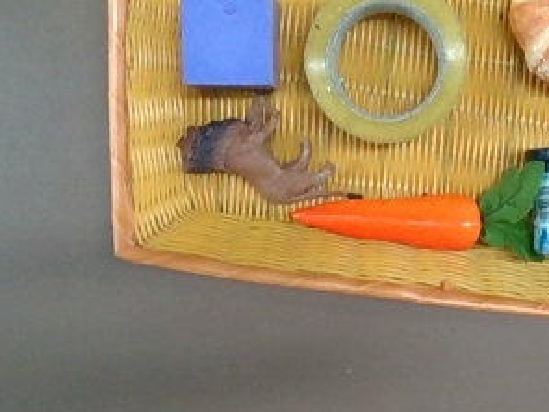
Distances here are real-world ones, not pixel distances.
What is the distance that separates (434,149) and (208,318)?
0.735 ft

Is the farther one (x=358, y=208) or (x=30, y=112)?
(x=30, y=112)

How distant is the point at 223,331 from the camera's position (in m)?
0.587

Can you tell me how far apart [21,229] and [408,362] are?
325 mm

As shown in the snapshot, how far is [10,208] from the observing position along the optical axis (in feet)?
2.002

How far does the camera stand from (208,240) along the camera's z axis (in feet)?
1.779

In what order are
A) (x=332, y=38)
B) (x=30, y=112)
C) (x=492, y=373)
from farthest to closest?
(x=30, y=112)
(x=492, y=373)
(x=332, y=38)

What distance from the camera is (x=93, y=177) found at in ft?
1.956

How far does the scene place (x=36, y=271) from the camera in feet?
2.003

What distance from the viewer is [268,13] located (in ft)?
1.644

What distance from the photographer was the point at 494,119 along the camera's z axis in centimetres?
54.1

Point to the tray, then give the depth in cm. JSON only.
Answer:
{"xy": [399, 283], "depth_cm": 51.0}

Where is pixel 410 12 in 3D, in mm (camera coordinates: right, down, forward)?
(94, -132, 502)

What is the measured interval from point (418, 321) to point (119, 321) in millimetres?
241

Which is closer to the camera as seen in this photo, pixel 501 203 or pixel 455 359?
pixel 501 203

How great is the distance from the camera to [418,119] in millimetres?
515

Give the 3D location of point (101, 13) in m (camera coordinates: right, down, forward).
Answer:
(-0.125, -0.140, 0.585)

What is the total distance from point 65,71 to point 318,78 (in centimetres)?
20.1
